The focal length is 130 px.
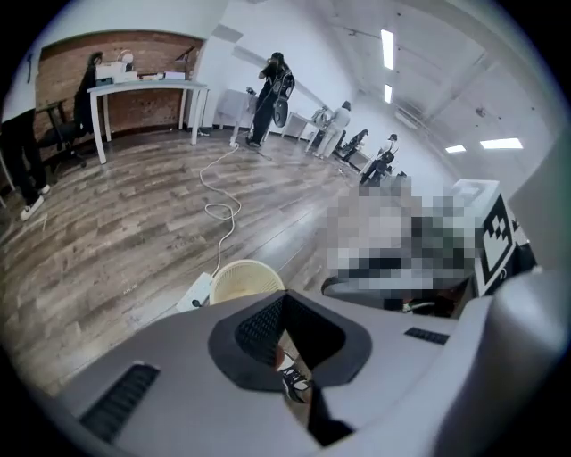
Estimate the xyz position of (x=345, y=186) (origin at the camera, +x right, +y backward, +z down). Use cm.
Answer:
(132.0, -271.1, -86.5)

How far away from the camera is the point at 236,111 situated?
2.019 meters

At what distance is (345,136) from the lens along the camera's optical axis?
181.84 inches

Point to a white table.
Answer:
(147, 87)

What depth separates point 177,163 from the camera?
3.495 ft

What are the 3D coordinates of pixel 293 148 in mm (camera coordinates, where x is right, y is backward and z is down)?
(224, -3074, -1955)

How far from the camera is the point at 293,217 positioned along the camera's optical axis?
124.5cm

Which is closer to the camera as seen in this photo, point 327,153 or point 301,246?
point 301,246

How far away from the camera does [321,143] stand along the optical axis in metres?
3.335

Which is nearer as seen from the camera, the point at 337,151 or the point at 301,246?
the point at 301,246

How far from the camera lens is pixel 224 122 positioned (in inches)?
81.17

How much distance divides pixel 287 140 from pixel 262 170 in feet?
8.488

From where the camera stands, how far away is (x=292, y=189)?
1.589 meters

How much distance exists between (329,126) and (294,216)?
321.8cm

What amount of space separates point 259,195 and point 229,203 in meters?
0.322

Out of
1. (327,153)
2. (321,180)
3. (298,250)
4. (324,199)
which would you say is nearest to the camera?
(298,250)

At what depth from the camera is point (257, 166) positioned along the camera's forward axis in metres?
1.637

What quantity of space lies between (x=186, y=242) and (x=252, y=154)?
1.630 m
